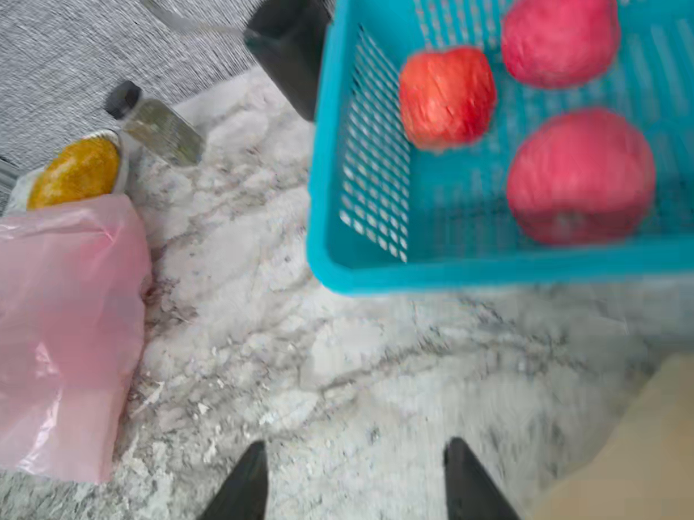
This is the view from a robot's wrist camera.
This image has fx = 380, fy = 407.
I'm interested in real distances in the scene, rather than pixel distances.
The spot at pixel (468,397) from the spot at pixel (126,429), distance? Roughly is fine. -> The distance from the spot at pixel (468,397) to the spot at pixel (126,429) is 34 centimeters.
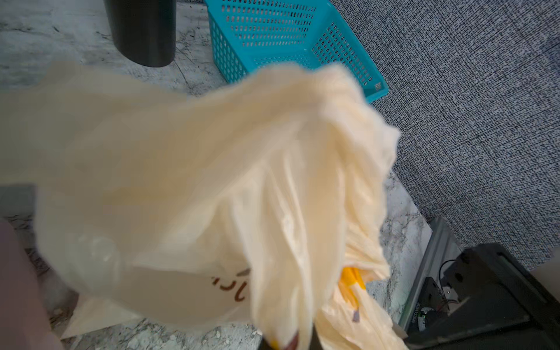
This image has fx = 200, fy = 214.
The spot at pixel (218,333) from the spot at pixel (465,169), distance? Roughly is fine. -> The distance from the spot at pixel (218,333) to the spot at pixel (465,169) is 62 centimeters.
